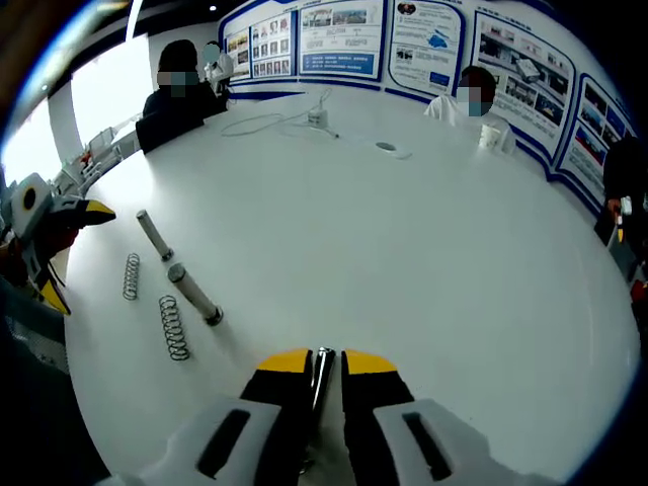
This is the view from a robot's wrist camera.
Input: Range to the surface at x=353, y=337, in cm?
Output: 13.4 cm
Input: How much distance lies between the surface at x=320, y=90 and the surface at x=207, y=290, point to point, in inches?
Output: 109.8 in
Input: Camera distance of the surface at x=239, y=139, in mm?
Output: 382 mm
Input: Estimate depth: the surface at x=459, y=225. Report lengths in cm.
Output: 21.6 cm
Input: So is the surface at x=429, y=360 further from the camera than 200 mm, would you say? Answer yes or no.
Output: no
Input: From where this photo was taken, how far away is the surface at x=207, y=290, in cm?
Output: 15.2 cm
